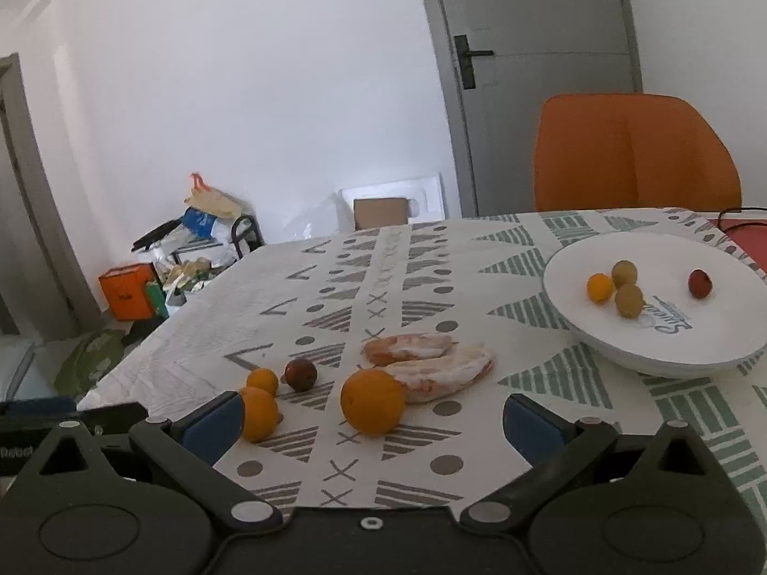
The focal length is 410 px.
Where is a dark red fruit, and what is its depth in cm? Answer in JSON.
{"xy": [301, 374], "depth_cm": 30.1}
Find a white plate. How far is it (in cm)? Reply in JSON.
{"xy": [683, 335], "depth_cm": 24.8}
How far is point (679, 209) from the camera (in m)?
0.457
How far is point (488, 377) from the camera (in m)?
0.276
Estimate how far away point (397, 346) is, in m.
0.307
